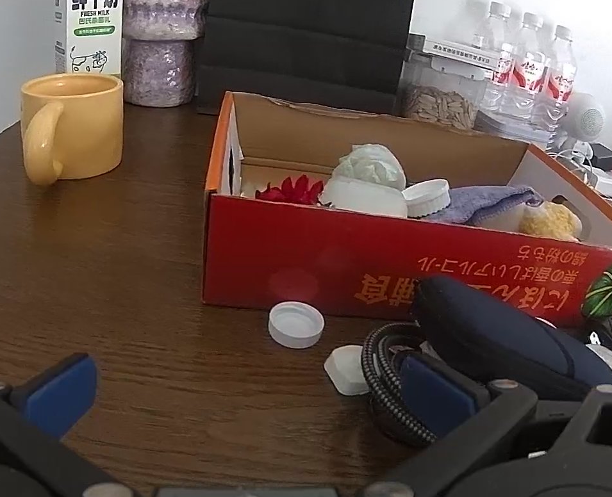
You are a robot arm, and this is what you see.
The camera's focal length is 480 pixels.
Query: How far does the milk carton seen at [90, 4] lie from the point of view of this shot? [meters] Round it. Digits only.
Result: 0.46
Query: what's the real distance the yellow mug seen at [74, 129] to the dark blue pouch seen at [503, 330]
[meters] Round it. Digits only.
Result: 0.34
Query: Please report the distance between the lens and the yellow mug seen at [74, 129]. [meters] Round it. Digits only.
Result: 0.35
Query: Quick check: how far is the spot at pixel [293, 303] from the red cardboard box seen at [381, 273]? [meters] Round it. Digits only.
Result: 0.05
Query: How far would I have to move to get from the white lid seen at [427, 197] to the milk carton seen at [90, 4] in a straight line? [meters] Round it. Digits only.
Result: 0.43
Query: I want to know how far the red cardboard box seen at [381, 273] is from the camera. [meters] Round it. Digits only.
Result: 0.26
